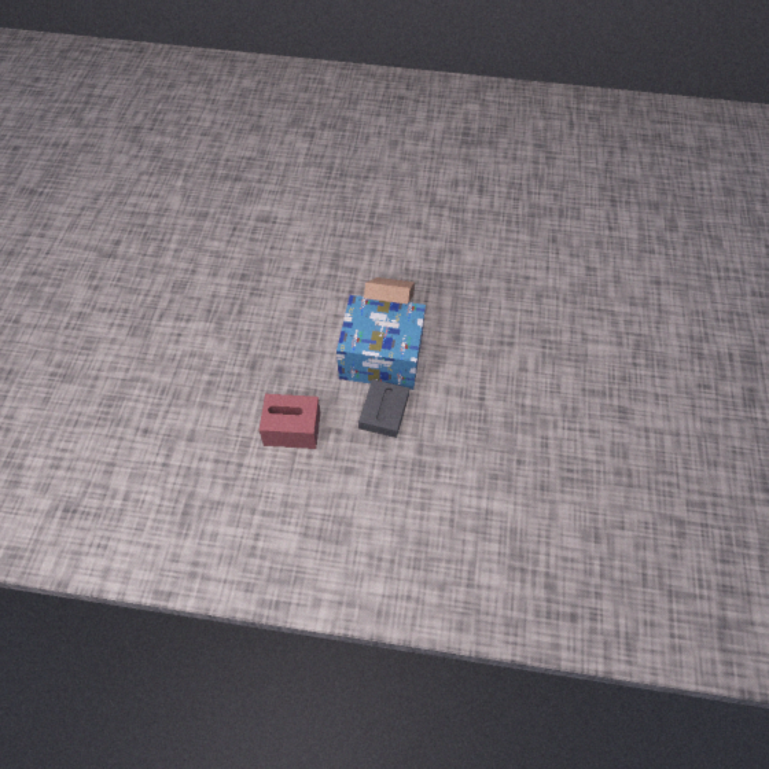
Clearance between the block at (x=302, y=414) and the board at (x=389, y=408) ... 0.051 meters
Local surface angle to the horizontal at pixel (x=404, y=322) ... 0°
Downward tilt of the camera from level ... 58°
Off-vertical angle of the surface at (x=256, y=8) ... 0°
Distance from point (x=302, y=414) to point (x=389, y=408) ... 0.111 meters
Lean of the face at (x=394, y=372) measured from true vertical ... 0°
